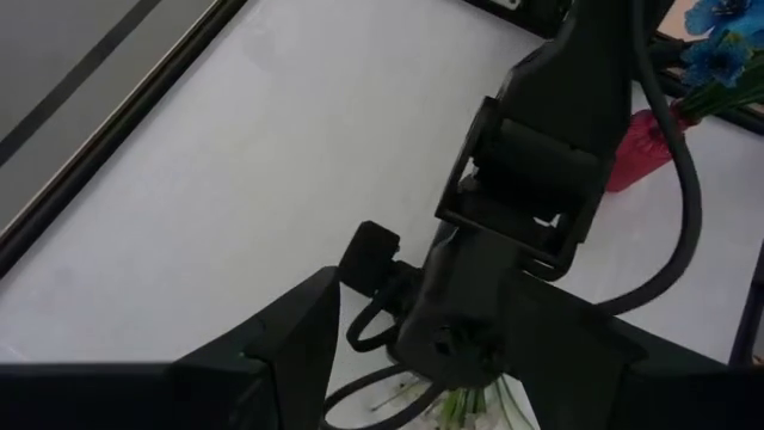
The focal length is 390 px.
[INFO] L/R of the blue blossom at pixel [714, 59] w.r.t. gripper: right
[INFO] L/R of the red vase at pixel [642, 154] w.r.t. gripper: right
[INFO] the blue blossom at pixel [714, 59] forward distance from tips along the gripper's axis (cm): 13.9
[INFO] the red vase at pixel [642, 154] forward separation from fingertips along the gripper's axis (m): 0.302
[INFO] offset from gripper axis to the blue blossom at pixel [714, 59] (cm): 17.6 right, then 6.6 up
